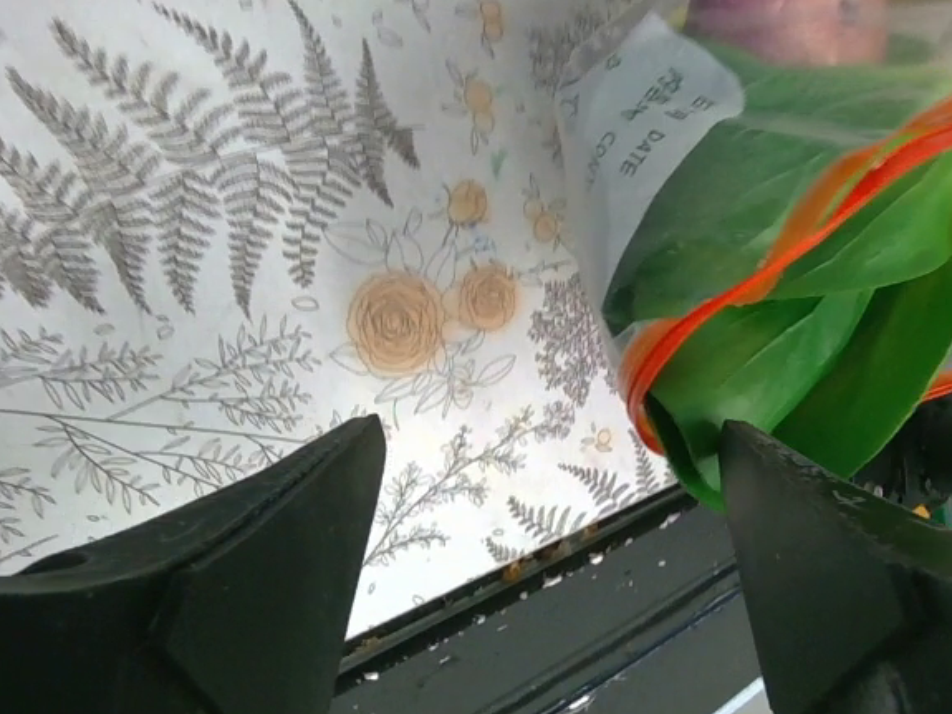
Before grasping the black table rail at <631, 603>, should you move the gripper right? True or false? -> True
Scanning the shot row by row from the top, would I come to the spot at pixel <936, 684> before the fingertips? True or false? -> False.
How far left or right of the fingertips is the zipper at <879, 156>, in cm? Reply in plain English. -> For the zipper at <879, 156>: 6.4 centimetres to the right.
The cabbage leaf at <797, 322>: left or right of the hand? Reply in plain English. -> I'd say right.
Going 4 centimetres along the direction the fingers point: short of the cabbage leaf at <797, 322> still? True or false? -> False
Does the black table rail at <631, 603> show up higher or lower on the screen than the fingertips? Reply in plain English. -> The black table rail at <631, 603> is lower in the photo.
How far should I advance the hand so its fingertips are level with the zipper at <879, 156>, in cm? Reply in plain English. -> Still 3.4 centimetres.
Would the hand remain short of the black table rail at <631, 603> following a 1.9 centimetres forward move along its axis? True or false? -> True
